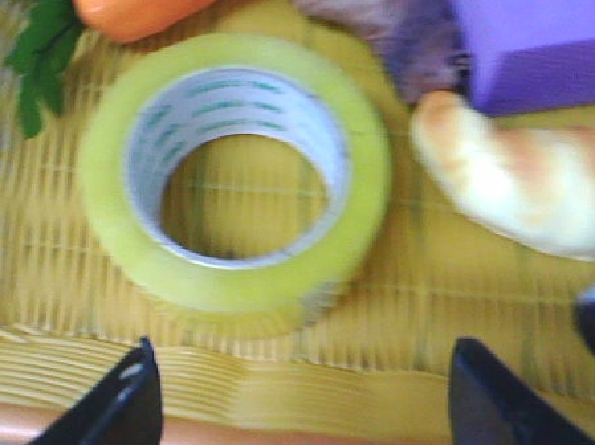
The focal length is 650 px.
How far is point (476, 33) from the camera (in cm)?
26.7
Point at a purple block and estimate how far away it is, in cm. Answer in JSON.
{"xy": [557, 15], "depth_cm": 25.0}
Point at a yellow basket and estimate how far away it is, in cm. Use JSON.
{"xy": [4, 309], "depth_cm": 26.3}
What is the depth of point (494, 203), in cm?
25.3
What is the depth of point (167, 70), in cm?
25.1
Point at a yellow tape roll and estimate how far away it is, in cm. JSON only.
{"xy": [207, 88], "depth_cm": 25.8}
